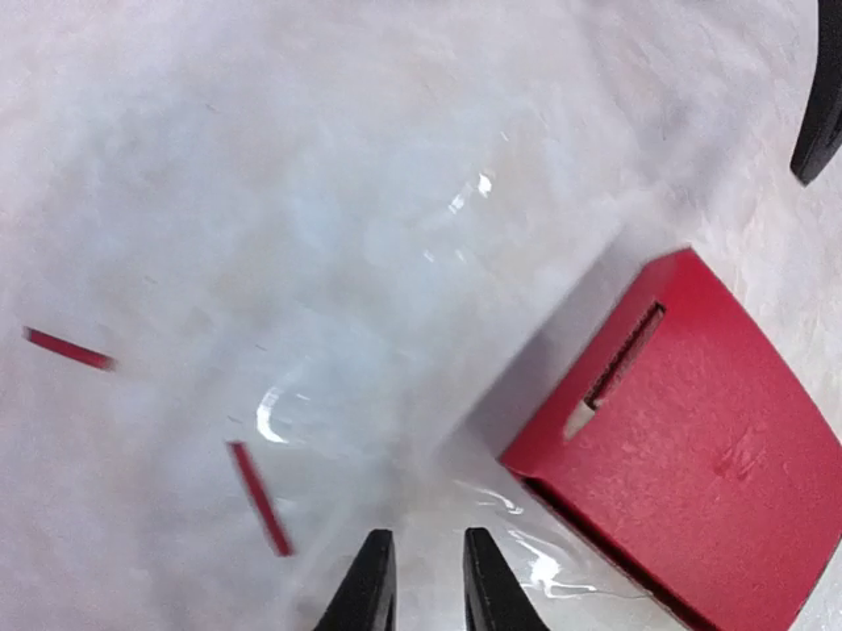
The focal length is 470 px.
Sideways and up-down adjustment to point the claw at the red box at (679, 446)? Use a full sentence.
To face the red box at (679, 446) head-on, the hand should translate 69 millimeters to the right and 6 millimeters up.
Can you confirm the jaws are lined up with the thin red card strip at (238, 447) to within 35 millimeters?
no
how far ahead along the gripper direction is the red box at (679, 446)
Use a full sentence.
Along the gripper's pointing direction, the red box at (679, 446) lies ahead of the fingertips by 21 millimeters.
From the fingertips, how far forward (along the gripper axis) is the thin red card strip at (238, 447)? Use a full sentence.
Looking down the gripper's axis, the fingertips are behind the thin red card strip at (238, 447) by 33 millimeters.
